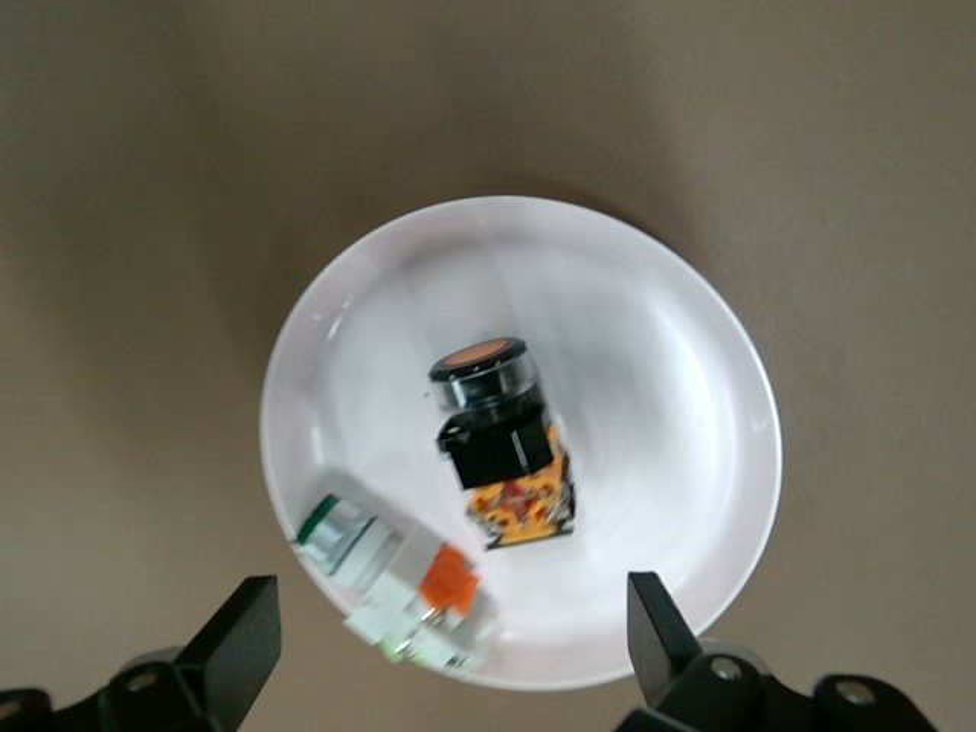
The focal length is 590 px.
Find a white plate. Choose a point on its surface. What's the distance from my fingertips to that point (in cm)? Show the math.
Where the fingertips would meet: pixel (452, 583), depth ≈ 16.4 cm
White plate: pixel (656, 382), depth ≈ 20.4 cm
Forward = object depth - fingertip depth = 20.4 - 16.4 = 4.0 cm
Right of the fingertips ≈ 6.8 cm
Down from the fingertips ≈ -5.5 cm
Distance = sqrt(forward^2 + right^2 + down^2) = sqrt(4.0^2 + 6.8^2 + (-5.5)^2) = 9.6 cm
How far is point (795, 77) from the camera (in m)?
0.178
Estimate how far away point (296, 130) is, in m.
0.211
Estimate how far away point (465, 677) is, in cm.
23.1
